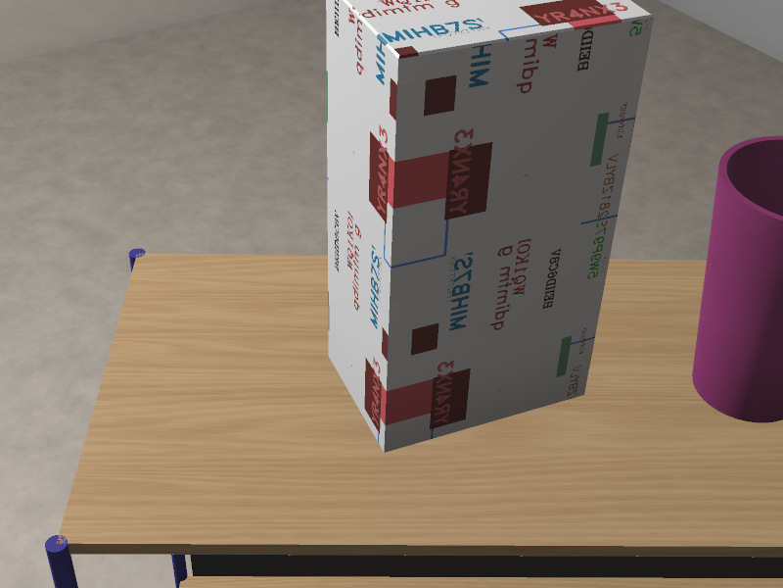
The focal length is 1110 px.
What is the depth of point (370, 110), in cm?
38.7
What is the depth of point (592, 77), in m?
0.390
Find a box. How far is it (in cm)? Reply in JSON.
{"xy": [473, 201], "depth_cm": 40.1}
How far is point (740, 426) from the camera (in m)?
0.482
